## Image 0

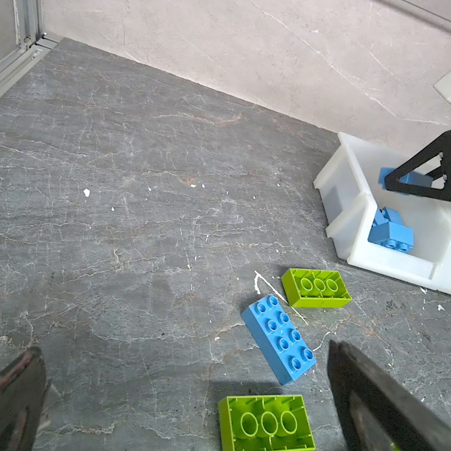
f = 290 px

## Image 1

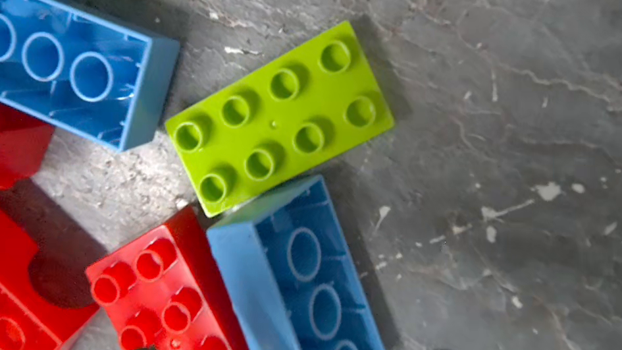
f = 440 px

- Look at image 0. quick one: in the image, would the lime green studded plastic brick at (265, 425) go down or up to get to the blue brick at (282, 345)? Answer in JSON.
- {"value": "up"}
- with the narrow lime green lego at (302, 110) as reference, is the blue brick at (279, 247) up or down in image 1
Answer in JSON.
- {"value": "down"}
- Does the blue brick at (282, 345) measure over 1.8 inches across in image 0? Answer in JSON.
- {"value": false}
